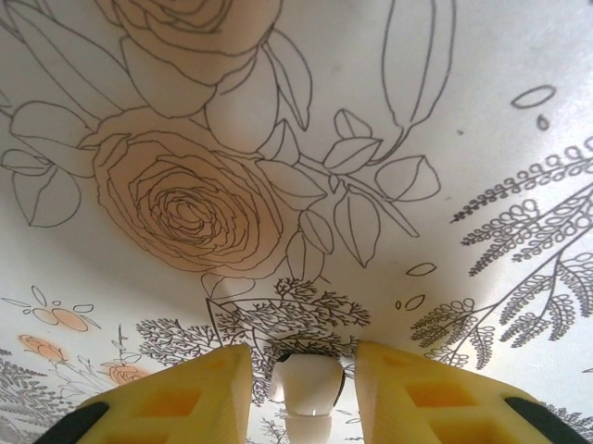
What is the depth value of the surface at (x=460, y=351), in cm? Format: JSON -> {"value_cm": 8.3}
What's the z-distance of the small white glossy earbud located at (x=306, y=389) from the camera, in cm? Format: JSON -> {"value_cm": 8.8}
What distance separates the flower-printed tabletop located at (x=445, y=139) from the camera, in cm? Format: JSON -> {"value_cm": 5.0}
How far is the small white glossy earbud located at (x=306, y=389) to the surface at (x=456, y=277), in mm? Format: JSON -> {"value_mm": 46}
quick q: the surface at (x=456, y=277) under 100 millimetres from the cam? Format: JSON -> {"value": true}
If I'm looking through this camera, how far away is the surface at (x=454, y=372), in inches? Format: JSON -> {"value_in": 2.8}
